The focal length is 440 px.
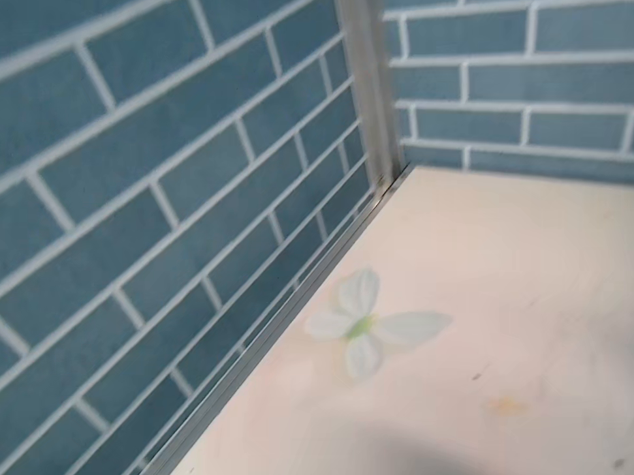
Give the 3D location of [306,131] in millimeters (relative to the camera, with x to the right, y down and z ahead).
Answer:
(-7, -92, 446)

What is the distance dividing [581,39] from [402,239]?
8.41 inches

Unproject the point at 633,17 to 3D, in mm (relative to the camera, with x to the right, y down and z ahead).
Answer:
(246, -157, 340)

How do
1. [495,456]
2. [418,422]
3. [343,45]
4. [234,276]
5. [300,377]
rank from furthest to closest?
1. [343,45]
2. [234,276]
3. [300,377]
4. [418,422]
5. [495,456]

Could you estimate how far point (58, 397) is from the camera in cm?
29.0

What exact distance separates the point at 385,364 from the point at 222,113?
0.220 metres

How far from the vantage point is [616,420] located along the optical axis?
8.82 inches

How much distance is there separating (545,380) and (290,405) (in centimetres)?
17.4

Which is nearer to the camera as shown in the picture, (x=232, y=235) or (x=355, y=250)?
(x=232, y=235)

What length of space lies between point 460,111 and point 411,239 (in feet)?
0.501

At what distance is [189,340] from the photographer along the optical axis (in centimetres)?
36.5

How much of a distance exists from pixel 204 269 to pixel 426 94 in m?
0.292

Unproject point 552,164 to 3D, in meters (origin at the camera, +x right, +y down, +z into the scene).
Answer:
(0.238, -0.067, 0.432)

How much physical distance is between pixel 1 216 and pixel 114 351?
0.107 meters

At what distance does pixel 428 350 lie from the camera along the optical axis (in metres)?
0.303

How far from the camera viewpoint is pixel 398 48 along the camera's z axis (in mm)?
480

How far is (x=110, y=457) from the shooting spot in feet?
1.056

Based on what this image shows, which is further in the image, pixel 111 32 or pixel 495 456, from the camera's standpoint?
pixel 111 32

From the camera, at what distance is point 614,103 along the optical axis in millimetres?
373

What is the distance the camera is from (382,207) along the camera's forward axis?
465 mm

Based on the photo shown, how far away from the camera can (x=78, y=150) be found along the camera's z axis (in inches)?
11.19

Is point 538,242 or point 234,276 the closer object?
point 538,242

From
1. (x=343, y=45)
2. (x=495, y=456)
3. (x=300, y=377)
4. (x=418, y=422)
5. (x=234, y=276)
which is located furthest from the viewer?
(x=343, y=45)
